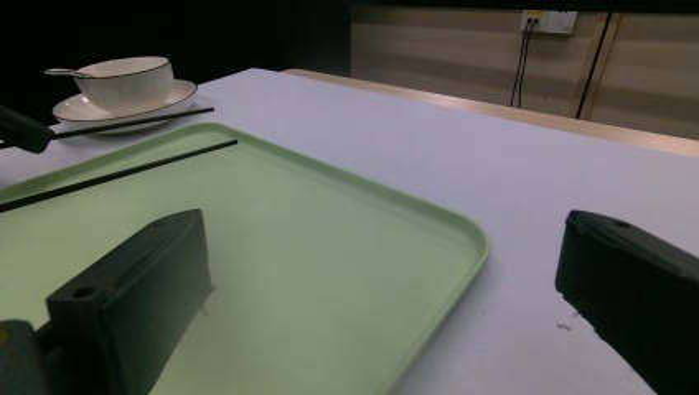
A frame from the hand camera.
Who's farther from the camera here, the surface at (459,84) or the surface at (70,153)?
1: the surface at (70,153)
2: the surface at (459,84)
2
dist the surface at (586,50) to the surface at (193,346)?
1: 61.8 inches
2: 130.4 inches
1
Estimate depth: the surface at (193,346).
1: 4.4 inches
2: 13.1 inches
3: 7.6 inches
3
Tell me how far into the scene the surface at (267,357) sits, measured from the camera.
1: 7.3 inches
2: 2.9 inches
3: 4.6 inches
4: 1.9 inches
1
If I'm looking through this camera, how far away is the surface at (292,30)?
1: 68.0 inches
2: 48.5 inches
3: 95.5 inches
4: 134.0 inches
2
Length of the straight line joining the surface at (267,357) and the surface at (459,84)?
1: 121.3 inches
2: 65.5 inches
2
